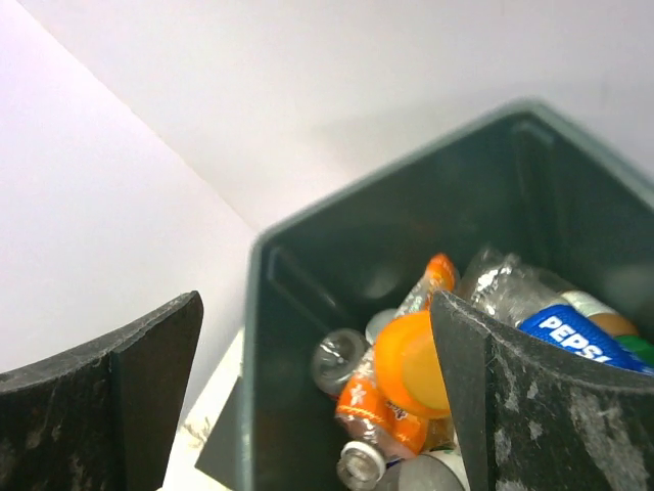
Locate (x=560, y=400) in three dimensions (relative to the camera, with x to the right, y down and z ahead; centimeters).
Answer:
(3.7, 2.5, 6.4)

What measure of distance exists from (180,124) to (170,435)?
62.0 centimetres

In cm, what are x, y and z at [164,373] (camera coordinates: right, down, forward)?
(-4.8, 3.6, 11.5)

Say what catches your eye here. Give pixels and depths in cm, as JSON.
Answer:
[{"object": "orange bottle", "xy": [409, 363], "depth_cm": 25.1}]

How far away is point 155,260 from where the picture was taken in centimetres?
72.8

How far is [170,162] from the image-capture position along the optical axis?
28.78 inches

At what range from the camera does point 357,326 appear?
455 millimetres

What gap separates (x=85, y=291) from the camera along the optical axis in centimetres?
64.5

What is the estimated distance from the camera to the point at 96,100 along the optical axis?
2.073ft

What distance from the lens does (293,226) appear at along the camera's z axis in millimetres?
362

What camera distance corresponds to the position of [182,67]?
520 mm

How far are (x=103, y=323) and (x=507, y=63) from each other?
68.9 centimetres

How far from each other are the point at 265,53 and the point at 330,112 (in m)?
0.094

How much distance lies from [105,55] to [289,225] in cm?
44.2

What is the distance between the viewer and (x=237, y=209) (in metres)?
0.834

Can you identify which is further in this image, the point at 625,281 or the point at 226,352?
the point at 226,352

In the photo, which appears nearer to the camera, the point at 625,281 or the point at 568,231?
the point at 625,281

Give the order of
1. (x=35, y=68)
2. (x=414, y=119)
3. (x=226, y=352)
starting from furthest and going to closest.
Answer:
(x=226, y=352)
(x=35, y=68)
(x=414, y=119)
